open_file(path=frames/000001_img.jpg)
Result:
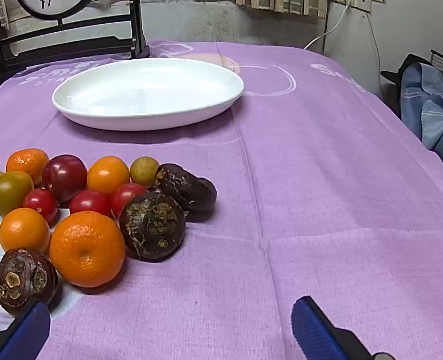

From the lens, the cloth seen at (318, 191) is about 24.4 cm away.
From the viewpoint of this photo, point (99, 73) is 42.1 cm away.
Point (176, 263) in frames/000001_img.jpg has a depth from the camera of 17.7 cm.
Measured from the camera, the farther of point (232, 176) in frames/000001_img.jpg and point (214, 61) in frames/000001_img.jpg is point (214, 61) in frames/000001_img.jpg.
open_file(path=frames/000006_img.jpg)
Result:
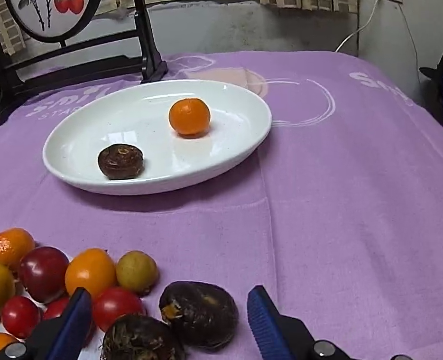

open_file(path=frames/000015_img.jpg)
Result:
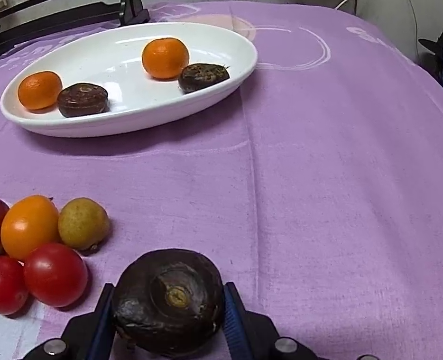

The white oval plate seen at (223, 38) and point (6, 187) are 26.6 cm apart.
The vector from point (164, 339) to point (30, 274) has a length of 6.8 cm.
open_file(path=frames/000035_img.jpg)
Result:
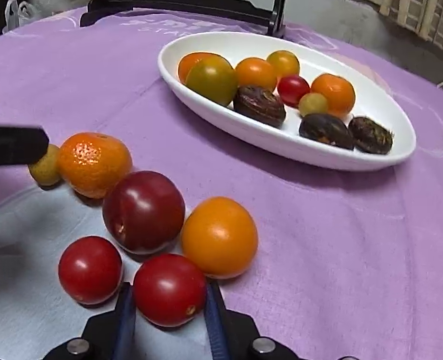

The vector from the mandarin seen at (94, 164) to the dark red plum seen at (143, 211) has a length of 4.4 cm.
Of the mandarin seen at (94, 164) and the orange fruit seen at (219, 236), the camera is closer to the orange fruit.
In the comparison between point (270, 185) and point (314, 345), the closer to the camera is point (314, 345).
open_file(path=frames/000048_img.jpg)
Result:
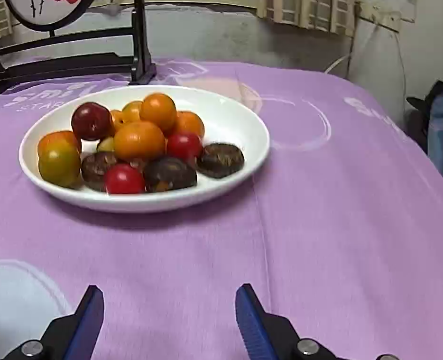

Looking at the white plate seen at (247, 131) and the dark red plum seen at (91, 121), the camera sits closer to the dark red plum.
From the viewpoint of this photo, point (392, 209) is 25.3 cm away.
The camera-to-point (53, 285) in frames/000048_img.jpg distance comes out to 16.0 cm.
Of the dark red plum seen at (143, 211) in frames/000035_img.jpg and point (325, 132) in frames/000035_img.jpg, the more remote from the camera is point (325, 132) in frames/000035_img.jpg.
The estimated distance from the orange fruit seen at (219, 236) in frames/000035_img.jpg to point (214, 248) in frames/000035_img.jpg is 0.5 cm.
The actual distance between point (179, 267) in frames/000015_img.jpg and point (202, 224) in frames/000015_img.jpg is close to 4.9 cm.
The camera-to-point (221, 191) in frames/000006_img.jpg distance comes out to 25.2 cm.
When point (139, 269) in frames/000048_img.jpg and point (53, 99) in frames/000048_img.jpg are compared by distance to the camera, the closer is point (139, 269) in frames/000048_img.jpg.
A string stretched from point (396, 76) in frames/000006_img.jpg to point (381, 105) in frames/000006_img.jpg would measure 91.4 cm.
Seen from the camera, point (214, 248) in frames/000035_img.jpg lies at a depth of 11.8 cm.
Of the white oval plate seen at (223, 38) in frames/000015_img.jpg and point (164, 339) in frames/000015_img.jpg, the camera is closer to point (164, 339) in frames/000015_img.jpg.
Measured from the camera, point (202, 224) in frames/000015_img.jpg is 15.3 cm away.
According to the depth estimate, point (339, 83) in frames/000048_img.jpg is 55.1 cm from the camera.
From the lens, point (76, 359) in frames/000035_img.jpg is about 5.8 cm away.
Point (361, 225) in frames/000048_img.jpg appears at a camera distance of 23.1 cm.
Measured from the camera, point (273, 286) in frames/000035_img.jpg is 13.5 cm away.
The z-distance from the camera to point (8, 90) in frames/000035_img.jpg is 24.2 cm.
